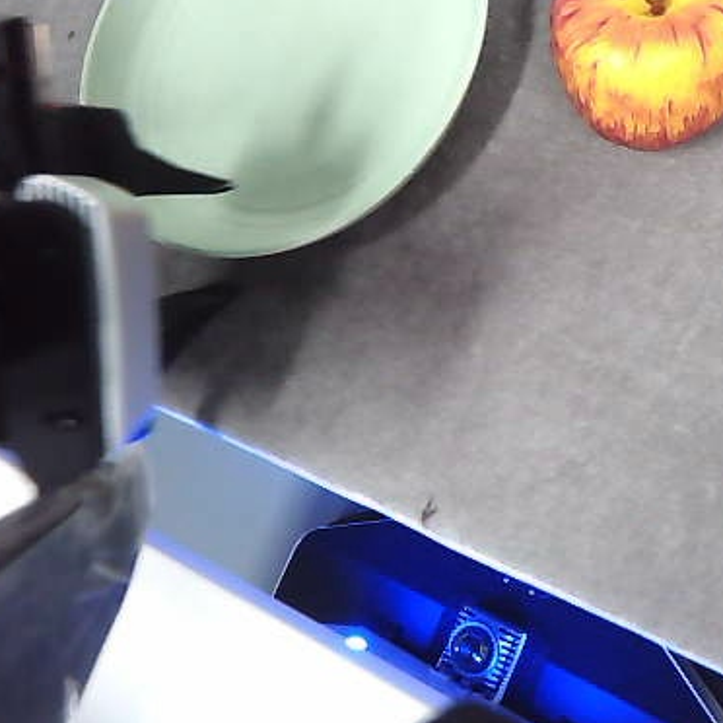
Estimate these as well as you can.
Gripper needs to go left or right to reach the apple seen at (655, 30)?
Right
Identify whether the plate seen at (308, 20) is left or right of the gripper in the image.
Left
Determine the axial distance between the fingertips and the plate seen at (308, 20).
0.320 meters
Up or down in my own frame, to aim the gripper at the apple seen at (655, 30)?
Up
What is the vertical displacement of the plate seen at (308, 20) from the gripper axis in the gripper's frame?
Up 0.049 meters
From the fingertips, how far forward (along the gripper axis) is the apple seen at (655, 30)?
0.174 meters
